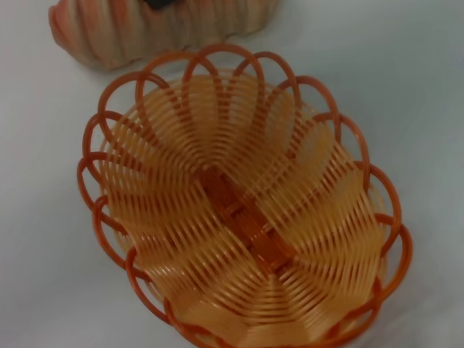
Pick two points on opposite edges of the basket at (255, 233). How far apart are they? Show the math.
Real span ≈ 12.1 cm
Edge pixels: (127, 272), (361, 134)
Span in pixels = √((361 - 127)² + (272 - 134)²) = 272 px
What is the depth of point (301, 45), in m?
0.342
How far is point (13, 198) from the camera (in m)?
0.304
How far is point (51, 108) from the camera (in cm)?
33.7
